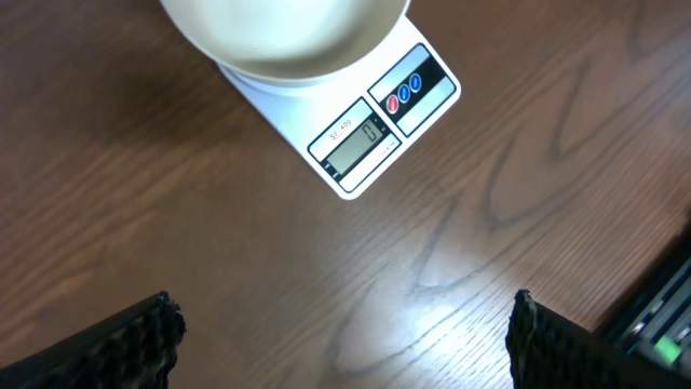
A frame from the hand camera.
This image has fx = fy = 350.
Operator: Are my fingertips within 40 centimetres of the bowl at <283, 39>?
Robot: yes
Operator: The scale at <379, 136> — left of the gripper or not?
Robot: no
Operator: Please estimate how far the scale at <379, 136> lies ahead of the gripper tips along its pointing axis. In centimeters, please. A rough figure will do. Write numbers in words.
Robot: twenty-three centimetres
